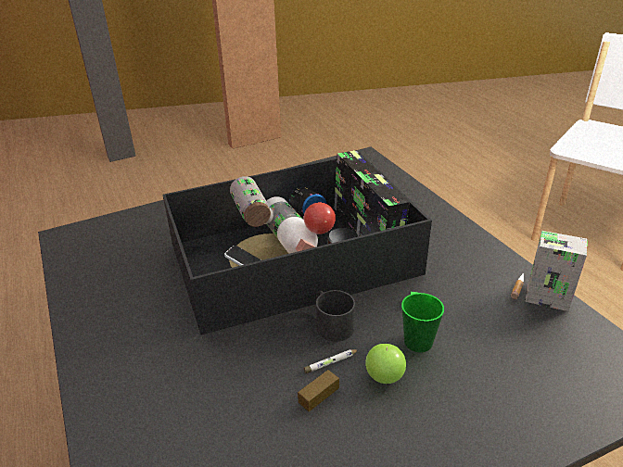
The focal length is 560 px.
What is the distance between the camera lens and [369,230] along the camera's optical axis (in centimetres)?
151.1

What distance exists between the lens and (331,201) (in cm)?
174.7

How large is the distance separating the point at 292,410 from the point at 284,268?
324 millimetres

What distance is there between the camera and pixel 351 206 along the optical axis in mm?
1592

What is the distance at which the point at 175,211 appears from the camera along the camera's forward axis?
1561mm

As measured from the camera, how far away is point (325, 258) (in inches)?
52.35

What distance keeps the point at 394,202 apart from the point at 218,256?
514 millimetres

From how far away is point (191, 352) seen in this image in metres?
1.269

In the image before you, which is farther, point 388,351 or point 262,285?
point 262,285

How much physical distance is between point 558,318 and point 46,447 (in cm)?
160.1

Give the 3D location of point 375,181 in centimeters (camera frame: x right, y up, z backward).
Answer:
(16.6, 13.8, -148.6)

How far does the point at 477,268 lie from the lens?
150.7 centimetres

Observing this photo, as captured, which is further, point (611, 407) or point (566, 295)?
point (566, 295)

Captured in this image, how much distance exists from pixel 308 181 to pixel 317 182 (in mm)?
31

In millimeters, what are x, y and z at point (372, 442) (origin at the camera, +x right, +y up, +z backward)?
(115, -398, -1077)

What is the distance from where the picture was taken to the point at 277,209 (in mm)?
1565

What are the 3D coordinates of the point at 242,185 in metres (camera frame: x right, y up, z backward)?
(-0.187, 0.129, -1.502)

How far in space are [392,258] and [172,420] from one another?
2.122 ft

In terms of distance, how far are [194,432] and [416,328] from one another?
0.508 metres

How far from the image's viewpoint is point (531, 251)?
103.84 inches
